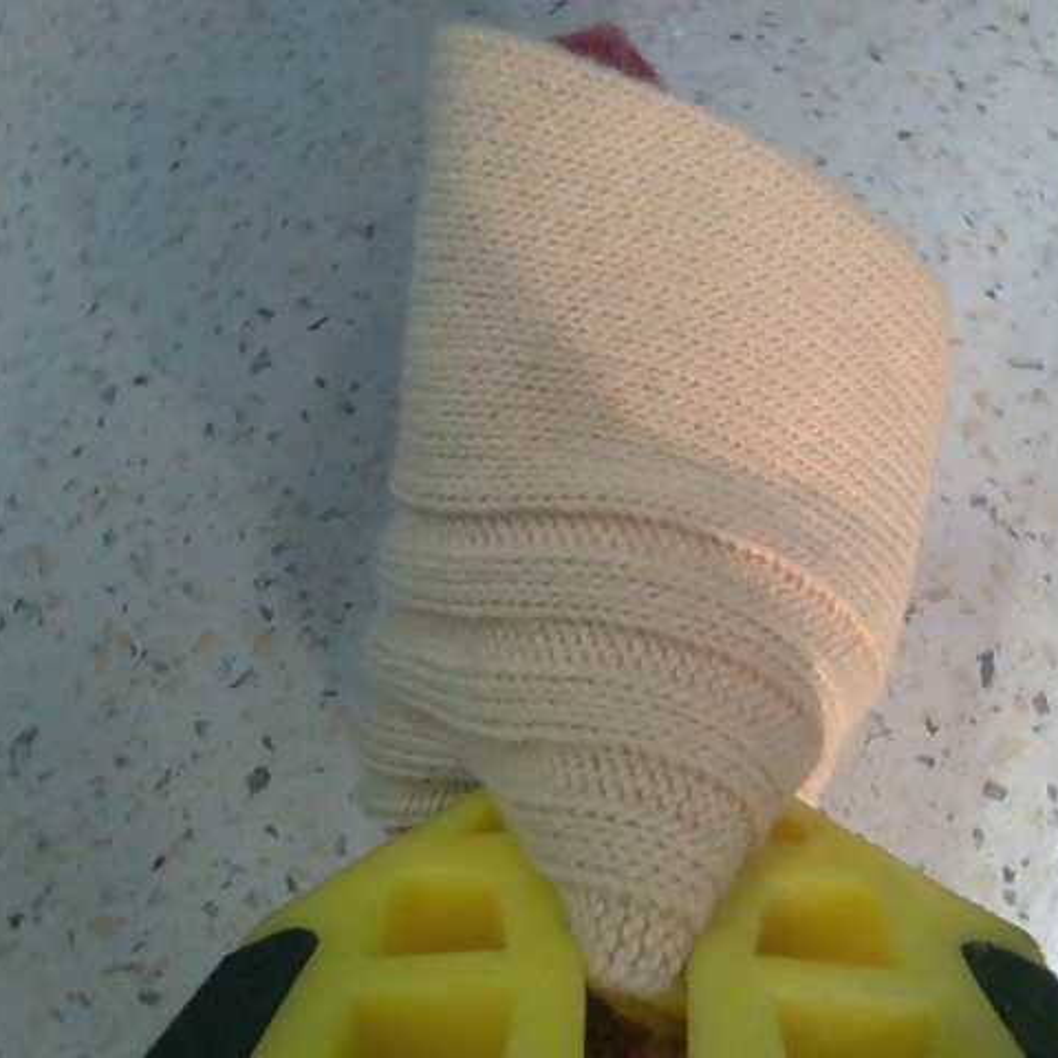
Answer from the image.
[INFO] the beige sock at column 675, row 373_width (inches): 2
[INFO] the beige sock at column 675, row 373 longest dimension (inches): 3
